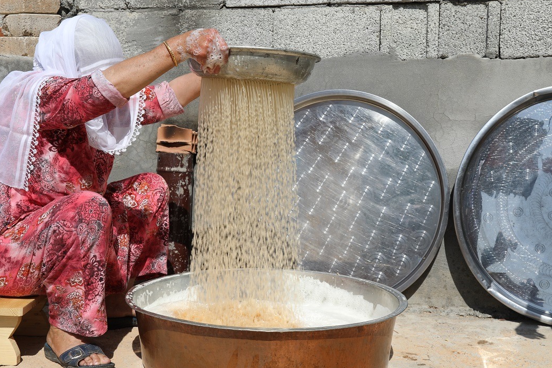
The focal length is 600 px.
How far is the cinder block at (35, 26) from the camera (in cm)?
368.8
